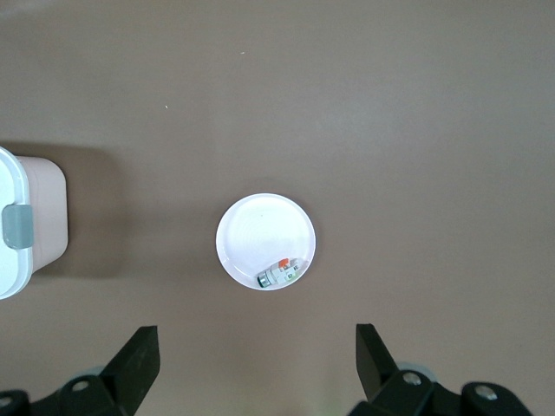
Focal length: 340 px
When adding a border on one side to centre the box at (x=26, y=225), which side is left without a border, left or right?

right

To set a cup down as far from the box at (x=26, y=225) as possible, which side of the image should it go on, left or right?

right

